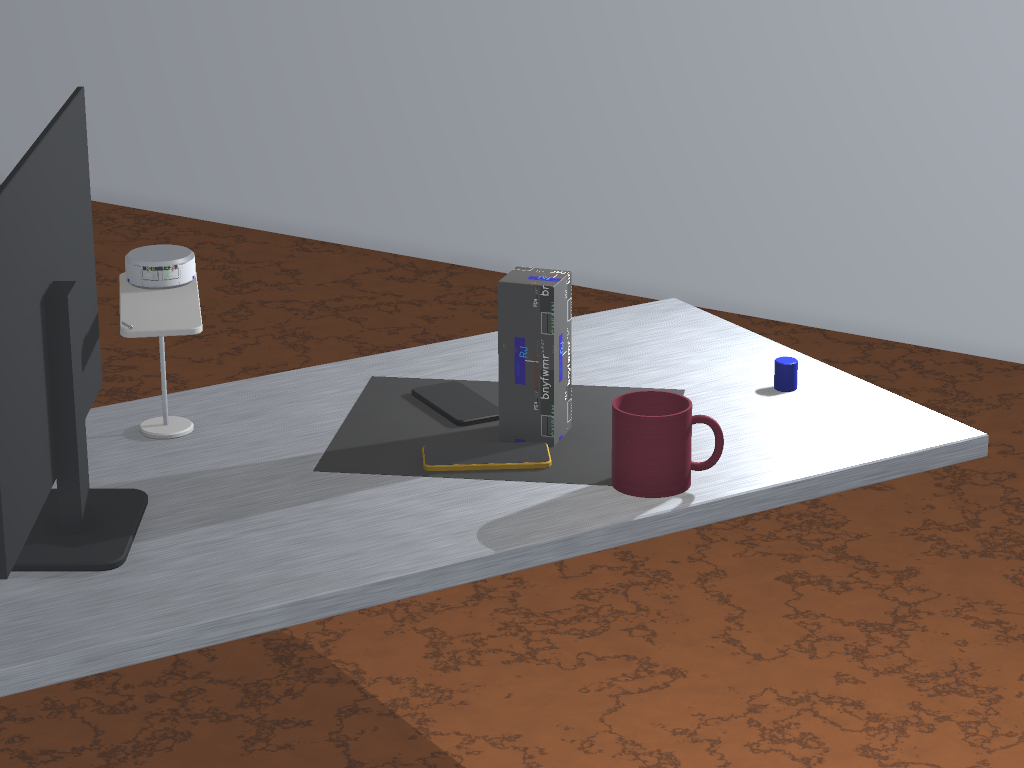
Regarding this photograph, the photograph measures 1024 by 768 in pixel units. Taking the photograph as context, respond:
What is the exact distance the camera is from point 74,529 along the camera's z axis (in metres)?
2.776

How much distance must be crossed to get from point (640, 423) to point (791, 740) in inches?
49.00

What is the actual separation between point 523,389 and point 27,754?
4.272 feet

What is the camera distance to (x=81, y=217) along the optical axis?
9.594 ft

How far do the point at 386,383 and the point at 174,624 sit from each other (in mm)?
764

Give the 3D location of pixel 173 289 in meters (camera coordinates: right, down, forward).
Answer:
(-0.410, -0.114, 3.097)

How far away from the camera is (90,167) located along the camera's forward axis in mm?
7048

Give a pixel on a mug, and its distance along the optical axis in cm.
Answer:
[656, 443], 287.2 cm

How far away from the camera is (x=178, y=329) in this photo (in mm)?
2948

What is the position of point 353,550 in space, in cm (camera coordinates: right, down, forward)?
(-17.1, 17.9, 275.5)

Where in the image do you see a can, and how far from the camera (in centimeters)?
(160, 267), 308.4 centimeters

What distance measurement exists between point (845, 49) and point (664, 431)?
300.7 centimetres

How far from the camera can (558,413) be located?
3.056m

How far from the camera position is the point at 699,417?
2900 mm

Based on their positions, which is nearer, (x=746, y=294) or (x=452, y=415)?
(x=452, y=415)

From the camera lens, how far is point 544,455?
3.002 meters

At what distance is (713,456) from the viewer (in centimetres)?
291.3

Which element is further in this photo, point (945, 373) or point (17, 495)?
point (945, 373)
